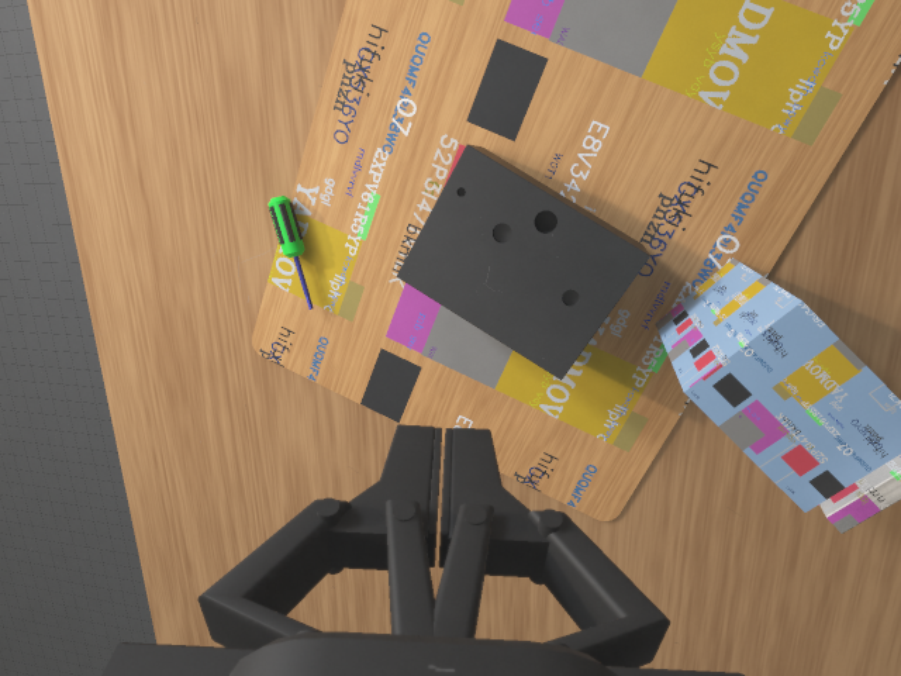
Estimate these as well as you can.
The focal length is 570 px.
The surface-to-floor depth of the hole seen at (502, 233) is 0.004 m.
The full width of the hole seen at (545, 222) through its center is 0.012 m.
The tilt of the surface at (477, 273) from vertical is 90°.
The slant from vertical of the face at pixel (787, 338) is 90°.
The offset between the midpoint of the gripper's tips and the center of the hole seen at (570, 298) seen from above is 0.025 m.
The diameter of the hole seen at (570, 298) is 0.010 m.
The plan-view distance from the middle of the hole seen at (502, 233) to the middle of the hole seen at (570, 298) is 0.053 m.
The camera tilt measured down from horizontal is 69°.
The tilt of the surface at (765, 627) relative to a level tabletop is 0°.
